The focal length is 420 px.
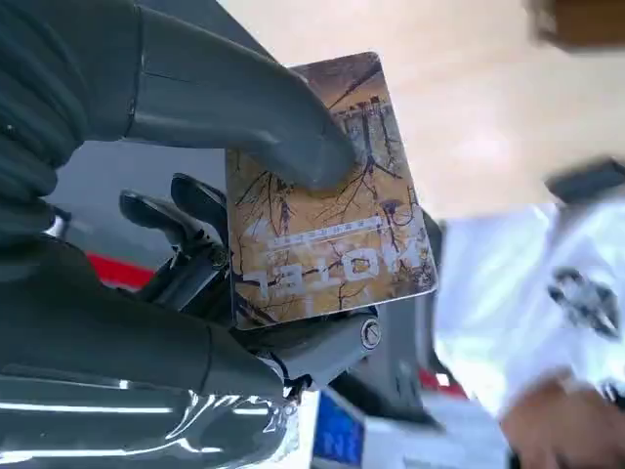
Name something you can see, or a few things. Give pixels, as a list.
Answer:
- brown printed card (325, 205)

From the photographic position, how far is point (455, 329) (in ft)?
2.02

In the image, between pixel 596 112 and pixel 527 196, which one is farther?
pixel 527 196

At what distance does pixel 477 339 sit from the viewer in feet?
1.98

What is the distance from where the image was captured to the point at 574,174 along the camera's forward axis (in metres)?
0.42

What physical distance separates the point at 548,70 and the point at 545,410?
0.52m

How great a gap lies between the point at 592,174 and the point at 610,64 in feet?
0.45

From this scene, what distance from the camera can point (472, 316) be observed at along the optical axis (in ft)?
1.98

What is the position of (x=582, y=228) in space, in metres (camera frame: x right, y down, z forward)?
(0.411, -0.010, 0.610)

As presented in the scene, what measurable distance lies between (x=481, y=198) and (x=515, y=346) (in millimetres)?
248

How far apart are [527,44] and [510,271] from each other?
14.62 inches

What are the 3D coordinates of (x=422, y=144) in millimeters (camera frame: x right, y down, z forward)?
(117, -95, 440)

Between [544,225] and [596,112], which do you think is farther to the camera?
[544,225]

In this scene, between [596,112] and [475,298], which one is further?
[475,298]

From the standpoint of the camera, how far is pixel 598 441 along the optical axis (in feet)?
1.78

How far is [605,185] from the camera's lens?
1.359 feet

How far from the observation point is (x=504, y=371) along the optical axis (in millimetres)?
620

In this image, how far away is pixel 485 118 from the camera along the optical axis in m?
0.39
